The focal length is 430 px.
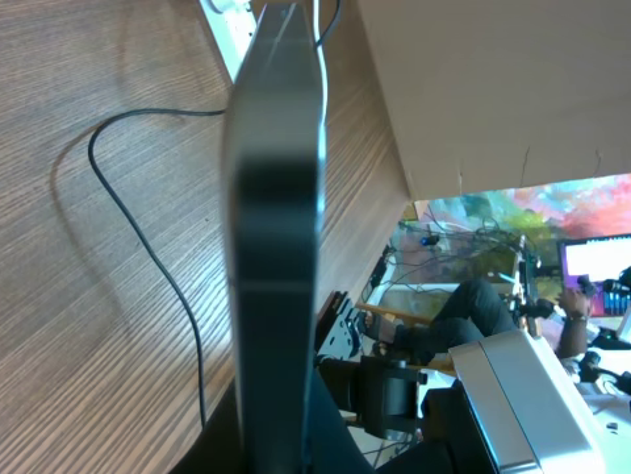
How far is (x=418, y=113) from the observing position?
0.856 meters

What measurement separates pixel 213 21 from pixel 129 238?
262 millimetres

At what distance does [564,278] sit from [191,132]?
7.745 feet

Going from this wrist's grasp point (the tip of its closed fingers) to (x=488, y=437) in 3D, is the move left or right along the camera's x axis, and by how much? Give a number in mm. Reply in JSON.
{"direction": "right", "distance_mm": 54}

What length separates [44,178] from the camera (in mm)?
307

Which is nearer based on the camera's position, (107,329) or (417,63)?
(107,329)

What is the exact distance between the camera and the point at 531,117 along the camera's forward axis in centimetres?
77.3

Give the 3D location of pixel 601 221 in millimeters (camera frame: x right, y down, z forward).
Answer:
(1477, -78, 2331)

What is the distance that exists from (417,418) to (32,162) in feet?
1.456

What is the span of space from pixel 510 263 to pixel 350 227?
70.63 inches

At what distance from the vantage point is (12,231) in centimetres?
28.7

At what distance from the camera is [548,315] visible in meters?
2.014

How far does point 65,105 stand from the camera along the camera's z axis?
1.061 feet

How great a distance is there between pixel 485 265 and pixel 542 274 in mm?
274

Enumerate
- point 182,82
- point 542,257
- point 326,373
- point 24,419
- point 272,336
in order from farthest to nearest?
1. point 542,257
2. point 326,373
3. point 182,82
4. point 24,419
5. point 272,336

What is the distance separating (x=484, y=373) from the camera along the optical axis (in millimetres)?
125

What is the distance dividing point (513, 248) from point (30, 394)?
2.360 metres

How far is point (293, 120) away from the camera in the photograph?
0.143ft

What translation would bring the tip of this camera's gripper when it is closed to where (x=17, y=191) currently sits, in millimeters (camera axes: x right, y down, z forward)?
(-208, -67, 197)

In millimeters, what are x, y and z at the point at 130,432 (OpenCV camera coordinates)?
(-163, 172, 360)

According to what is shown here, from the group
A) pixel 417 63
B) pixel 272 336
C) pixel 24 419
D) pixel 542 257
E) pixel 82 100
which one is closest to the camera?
pixel 272 336

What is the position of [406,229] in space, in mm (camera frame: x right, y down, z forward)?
(562, -45, 2724)

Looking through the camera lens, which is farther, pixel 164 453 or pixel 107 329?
pixel 164 453

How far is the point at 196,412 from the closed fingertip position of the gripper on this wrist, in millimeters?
377

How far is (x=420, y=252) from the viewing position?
8.491ft

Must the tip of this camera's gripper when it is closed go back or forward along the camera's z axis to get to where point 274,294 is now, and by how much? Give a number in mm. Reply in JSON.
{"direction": "back", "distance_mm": 47}

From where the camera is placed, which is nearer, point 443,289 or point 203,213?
point 203,213
